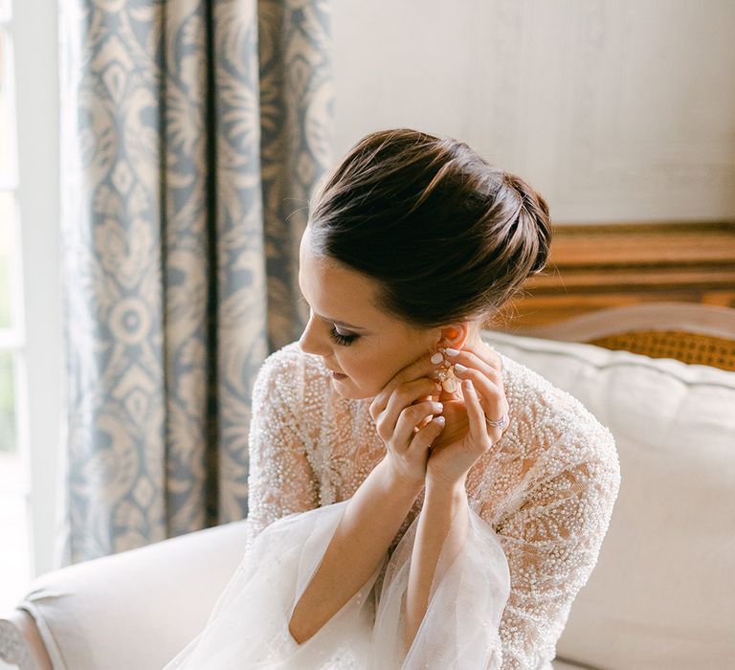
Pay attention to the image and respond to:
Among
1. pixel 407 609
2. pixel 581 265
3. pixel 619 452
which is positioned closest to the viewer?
pixel 407 609

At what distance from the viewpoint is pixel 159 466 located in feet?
5.82

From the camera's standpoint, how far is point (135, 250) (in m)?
1.65

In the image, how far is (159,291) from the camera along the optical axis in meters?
1.70

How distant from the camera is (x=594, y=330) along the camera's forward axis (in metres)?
1.77

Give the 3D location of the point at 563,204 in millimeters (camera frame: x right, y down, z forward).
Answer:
(503, -336, 2174)

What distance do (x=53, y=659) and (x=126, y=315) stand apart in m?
0.67

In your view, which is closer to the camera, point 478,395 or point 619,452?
point 478,395

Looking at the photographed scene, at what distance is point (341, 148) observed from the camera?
2.01 m

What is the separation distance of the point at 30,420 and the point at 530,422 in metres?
1.35

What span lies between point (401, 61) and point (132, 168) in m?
0.73

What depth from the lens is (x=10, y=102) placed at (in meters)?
1.90

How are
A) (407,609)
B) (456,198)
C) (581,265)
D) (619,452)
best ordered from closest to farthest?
(456,198)
(407,609)
(619,452)
(581,265)

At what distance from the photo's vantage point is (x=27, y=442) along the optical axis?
2.07 m

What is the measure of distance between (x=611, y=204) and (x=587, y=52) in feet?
1.27

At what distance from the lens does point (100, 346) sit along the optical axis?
1676 millimetres

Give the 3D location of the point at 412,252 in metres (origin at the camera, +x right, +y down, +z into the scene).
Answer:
(0.05, -0.09, 0.95)

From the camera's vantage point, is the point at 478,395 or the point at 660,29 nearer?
the point at 478,395

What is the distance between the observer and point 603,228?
2.17 m

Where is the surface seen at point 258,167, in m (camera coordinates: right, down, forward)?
(-0.22, -0.34, 1.71)

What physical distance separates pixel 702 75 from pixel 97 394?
1.71 m

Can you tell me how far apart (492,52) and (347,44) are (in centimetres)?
36
